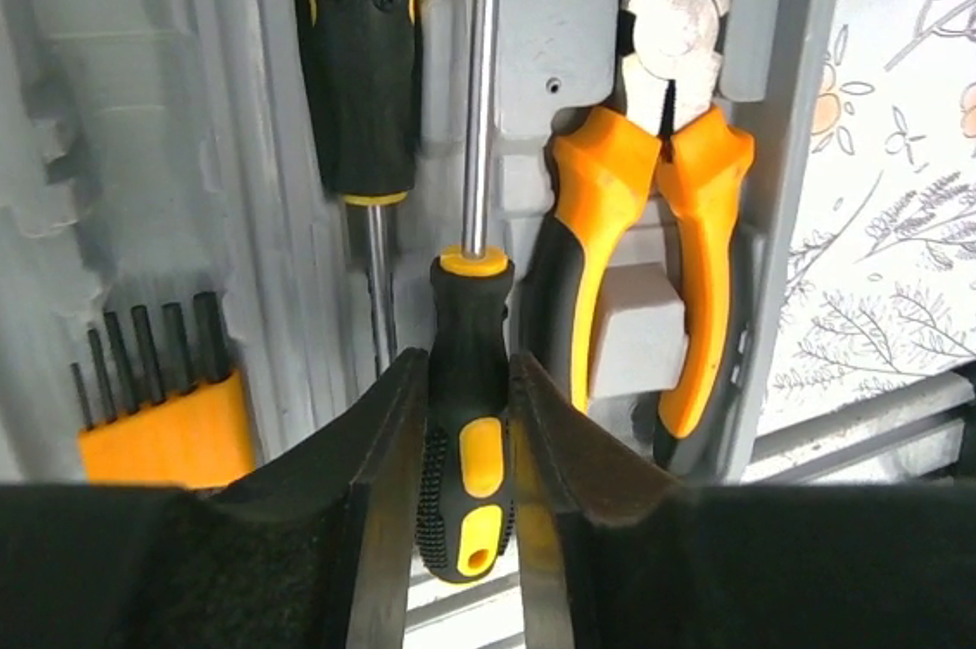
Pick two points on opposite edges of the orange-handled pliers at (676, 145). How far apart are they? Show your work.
True span ~ 4.0 cm
Opposite edges: (577, 131), (751, 156)
Span in pixels = sqrt((751 - 577)**2 + (156 - 131)**2) = 176 px
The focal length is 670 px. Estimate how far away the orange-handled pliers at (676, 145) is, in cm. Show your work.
Distance = focal length * true span / span in pixels = 670 * 4.0 / 176 = 15.2 cm
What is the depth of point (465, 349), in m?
0.141
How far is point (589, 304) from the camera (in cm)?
16.0
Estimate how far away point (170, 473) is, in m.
0.156
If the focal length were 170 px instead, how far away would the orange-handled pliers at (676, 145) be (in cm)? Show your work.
Distance = focal length * true span / span in pixels = 170 * 4.0 / 176 = 3.9 cm
